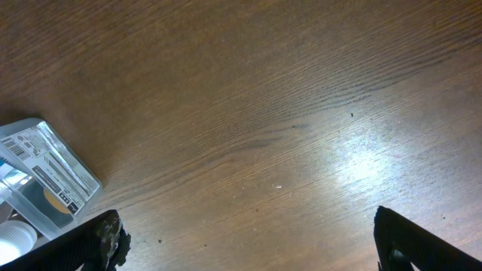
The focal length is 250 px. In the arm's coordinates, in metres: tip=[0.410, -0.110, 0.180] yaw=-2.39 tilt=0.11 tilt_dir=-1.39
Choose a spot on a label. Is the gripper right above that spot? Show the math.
Label: pixel (34, 144)
Spot straight below the gripper: (229, 110)
Gap right in the image: about -0.186 m
Gap up in the image: about -0.019 m
Image right, in the arm's axes = (cos(yaw), sin(yaw)) = (cos(-2.39), sin(-2.39)) = (-0.731, -0.683)
Image up, in the arm's axes = (-sin(yaw), cos(yaw)) = (0.683, -0.731)
Move = gap right * image right + gap up * image up = -0.186 * (-0.731, -0.683) + (-0.019) * (0.683, -0.731) = (0.123, 0.141) m
Goal = tip + move = (0.410, -0.110) + (0.123, 0.141) = (0.533, 0.031) m
Length of the move = sqrt(0.123^2 + 0.141^2) = 0.187 m
Lined up (within 0.02 m)? 0.187 >= 0.02, so no
